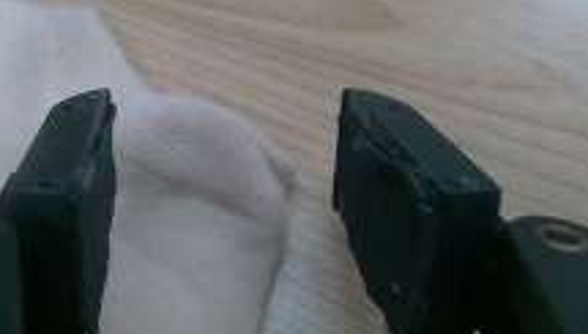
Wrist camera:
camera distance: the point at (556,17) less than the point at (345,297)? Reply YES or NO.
NO

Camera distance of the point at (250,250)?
0.12 metres

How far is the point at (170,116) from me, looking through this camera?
0.12 metres

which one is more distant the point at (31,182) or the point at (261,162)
the point at (261,162)

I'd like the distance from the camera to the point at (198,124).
0.12 metres

